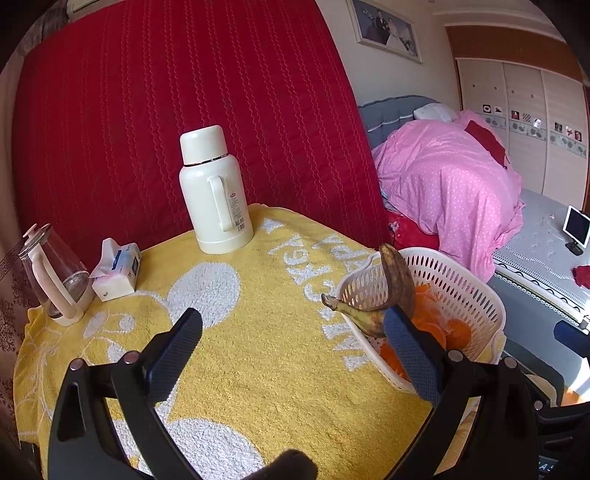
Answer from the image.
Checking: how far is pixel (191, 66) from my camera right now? 64.6 centimeters, roughly.
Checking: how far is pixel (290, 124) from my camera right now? 88.8 centimeters, roughly.
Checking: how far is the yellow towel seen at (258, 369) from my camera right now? 22.6 centimeters, roughly.
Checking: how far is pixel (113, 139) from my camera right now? 57.8 centimeters, roughly.
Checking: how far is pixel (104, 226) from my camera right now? 62.4 centimeters, roughly.
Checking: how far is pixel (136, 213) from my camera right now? 68.1 centimeters, roughly.
